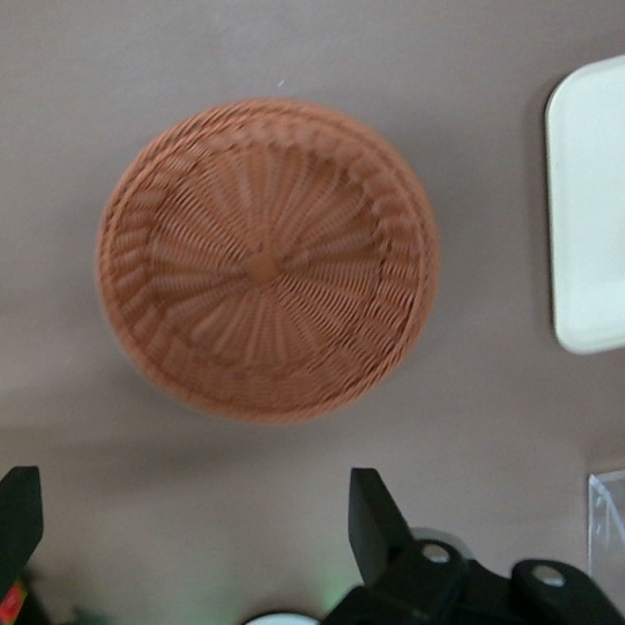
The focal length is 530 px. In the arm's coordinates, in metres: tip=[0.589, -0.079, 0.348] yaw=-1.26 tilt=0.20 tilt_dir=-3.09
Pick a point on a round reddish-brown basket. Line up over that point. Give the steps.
Round reddish-brown basket: pixel (269, 246)
Going straight down, the gripper lands at: (241, 235)
Error right in the image ≈ 0.026 m
Error up in the image ≈ -0.010 m
Image right, in the arm's axes = (cos(yaw), sin(yaw)) = (cos(-1.26), sin(-1.26)) = (0.306, -0.952)
Image up, in the arm's axes = (-sin(yaw), cos(yaw)) = (0.952, 0.306)
Move = error right · image right + error up · image up = 0.026 · (0.306, -0.952) + (-0.010) · (0.952, 0.306) = (-0.002, -0.028) m
Goal = tip + move = (0.589, -0.079) + (-0.002, -0.028) = (0.587, -0.107) m
Length of the move = √((-0.002)² + (-0.028)²) = 0.028 m
Lined up already (within 0.02 m)? 0.028 ≥ 0.02, so no
